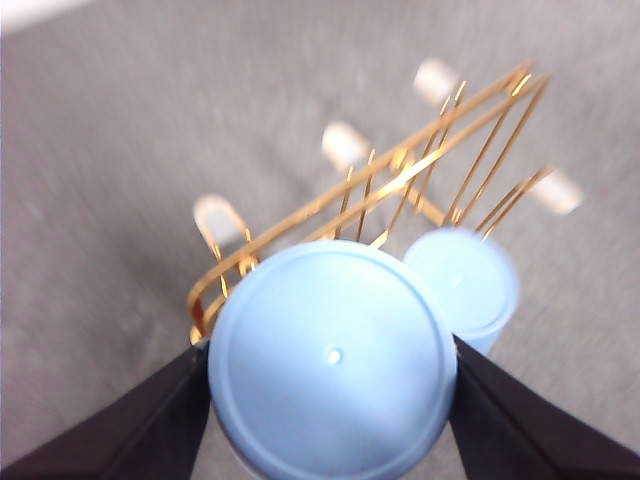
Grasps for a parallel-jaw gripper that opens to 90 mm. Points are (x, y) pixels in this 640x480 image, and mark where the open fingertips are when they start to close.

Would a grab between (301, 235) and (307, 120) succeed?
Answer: No

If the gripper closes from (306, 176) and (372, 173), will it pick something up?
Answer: Yes

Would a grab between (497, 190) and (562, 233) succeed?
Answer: Yes

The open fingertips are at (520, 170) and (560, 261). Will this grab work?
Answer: Yes

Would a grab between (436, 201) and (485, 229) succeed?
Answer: No

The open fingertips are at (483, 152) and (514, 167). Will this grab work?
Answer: Yes

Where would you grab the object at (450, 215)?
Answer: [[484, 155], [511, 169]]

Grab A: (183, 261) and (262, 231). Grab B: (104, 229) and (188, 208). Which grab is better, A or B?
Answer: A

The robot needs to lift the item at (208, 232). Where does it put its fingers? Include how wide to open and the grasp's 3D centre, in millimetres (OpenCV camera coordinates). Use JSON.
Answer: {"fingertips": [[190, 267], [257, 230]], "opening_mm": 41, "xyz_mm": [-56, 4, 248]}

